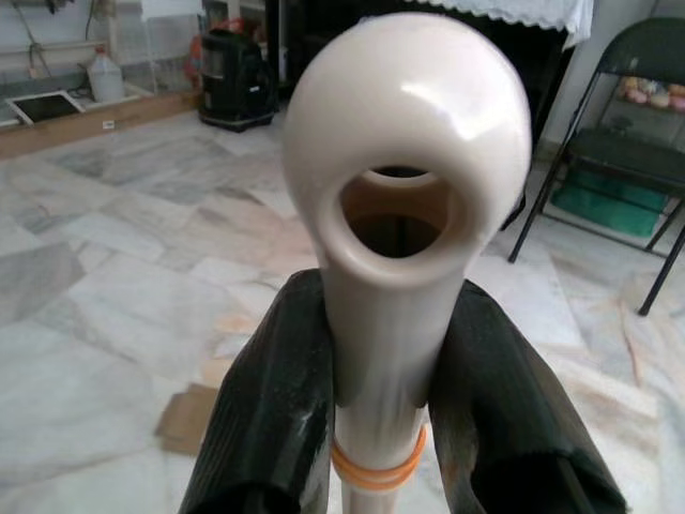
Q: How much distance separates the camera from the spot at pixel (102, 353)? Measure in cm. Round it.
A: It's about 100 centimetres away.
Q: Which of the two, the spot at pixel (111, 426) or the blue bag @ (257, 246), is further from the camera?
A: I can't spot any blue bag.
